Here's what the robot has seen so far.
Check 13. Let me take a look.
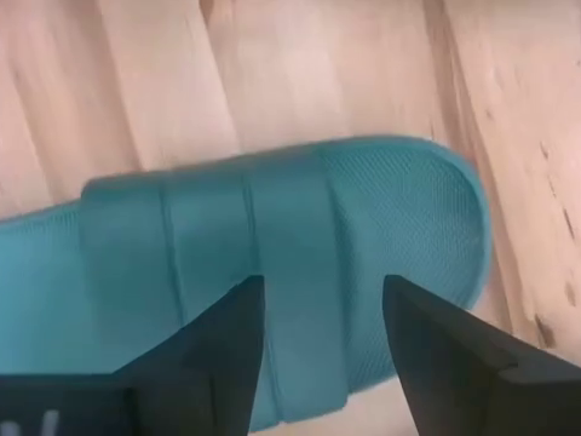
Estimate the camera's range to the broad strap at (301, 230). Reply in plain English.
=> Seen from the camera, the broad strap at (301, 230) lies at a depth of 12.6 centimeters.
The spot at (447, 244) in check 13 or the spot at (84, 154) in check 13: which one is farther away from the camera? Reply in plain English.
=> Of the spot at (447, 244) in check 13 and the spot at (84, 154) in check 13, the one with the larger depth is the spot at (84, 154) in check 13.
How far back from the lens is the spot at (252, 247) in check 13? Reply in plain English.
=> The camera is separated from the spot at (252, 247) in check 13 by 12.3 centimeters.
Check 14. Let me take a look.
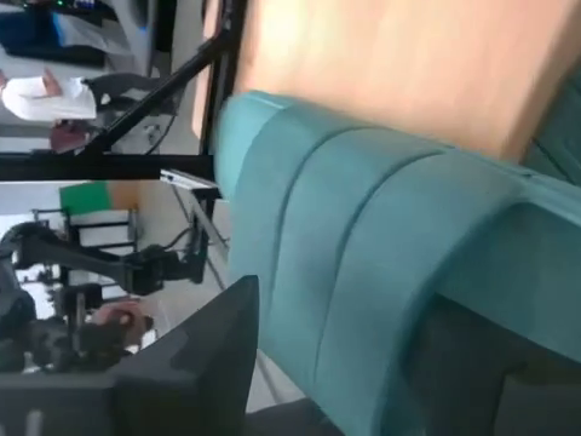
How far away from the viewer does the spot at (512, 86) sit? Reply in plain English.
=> Relative to the camera, the spot at (512, 86) sits at a depth of 12.3 centimeters.
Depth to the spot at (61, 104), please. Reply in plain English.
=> The camera depth at the spot at (61, 104) is 339.0 centimeters.
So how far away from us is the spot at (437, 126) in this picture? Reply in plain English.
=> Seen from the camera, the spot at (437, 126) lies at a depth of 14.7 centimeters.
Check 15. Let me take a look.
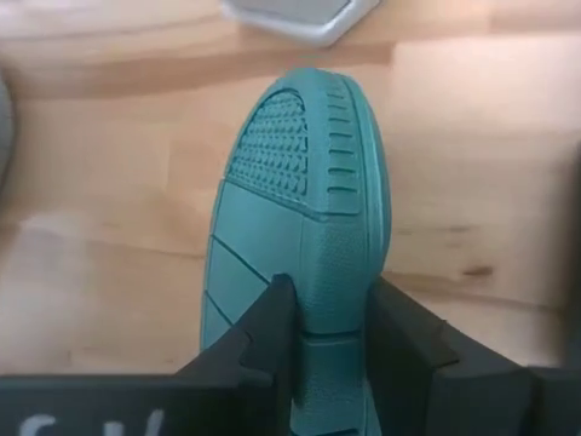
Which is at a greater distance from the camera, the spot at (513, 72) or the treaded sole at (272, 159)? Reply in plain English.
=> Of the spot at (513, 72) and the treaded sole at (272, 159), the one farther from the camera is the spot at (513, 72).
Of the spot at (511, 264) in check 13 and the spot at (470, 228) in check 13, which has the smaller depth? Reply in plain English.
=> Of the spot at (470, 228) in check 13 and the spot at (511, 264) in check 13, the one nearer the lens is the spot at (470, 228) in check 13.
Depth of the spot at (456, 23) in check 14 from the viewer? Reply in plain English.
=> The image puts the spot at (456, 23) in check 14 at a depth of 13.7 centimeters.
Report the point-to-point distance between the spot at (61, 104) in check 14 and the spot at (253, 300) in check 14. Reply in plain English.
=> Taking depth into account, the spot at (61, 104) in check 14 and the spot at (253, 300) in check 14 are 397.5 centimeters apart.
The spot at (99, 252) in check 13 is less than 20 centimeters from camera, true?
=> yes
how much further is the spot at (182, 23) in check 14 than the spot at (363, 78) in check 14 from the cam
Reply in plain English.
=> The camera's distance to the spot at (182, 23) in check 14 is greater than its distance to the spot at (363, 78) in check 14 by 72.0 centimeters.
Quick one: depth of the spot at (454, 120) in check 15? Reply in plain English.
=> Judging by eye, the spot at (454, 120) in check 15 is 22.2 centimeters from the camera.
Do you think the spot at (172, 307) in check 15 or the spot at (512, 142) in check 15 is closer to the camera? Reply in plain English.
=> Of the spot at (172, 307) in check 15 and the spot at (512, 142) in check 15, nearest the camera position is the spot at (512, 142) in check 15.
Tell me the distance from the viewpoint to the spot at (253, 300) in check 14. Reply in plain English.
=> The distance between the camera and the spot at (253, 300) in check 14 comes out to 9.0 centimeters.
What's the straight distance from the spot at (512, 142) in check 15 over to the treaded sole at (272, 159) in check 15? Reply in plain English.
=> The distance of the spot at (512, 142) in check 15 from the treaded sole at (272, 159) in check 15 is about 15.1 centimeters.
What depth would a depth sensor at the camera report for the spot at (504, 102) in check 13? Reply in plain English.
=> The estimated depth of the spot at (504, 102) in check 13 from the camera is 15.5 centimeters.
